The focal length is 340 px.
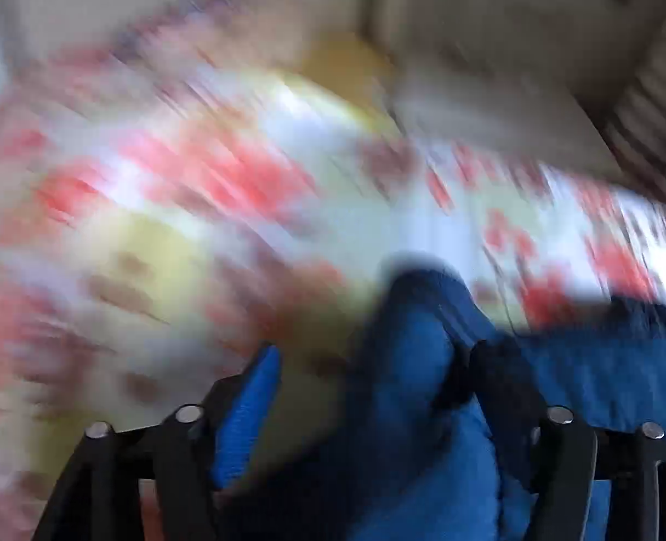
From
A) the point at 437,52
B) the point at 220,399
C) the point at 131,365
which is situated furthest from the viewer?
the point at 437,52

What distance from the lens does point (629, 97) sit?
50.8cm

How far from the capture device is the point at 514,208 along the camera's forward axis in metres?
0.234

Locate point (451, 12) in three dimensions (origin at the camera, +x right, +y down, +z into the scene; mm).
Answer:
(291, -689, 667)

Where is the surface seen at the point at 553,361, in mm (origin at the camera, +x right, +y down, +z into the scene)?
(115, 49, 147)

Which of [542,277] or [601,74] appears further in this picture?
[601,74]

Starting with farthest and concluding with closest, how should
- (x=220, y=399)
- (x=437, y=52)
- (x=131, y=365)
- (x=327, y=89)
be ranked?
(x=437, y=52)
(x=327, y=89)
(x=131, y=365)
(x=220, y=399)

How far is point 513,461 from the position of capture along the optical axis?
67 millimetres

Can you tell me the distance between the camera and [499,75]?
704mm

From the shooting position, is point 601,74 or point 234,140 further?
point 601,74

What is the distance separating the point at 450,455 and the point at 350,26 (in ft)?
3.212

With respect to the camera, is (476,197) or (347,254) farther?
(476,197)

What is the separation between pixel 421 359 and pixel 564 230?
20.0 centimetres

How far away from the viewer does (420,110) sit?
575 millimetres

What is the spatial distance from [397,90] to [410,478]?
68.8 centimetres

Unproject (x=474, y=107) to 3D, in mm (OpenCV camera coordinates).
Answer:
(282, -335, 593)

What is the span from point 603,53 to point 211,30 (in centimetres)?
105.8

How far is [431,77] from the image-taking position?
65.9 cm

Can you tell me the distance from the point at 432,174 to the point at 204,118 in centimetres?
18.6

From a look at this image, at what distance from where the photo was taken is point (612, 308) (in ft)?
0.595

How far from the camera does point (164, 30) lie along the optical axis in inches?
20.00

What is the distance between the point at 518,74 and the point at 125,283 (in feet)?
3.287

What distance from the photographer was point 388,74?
2.217 feet
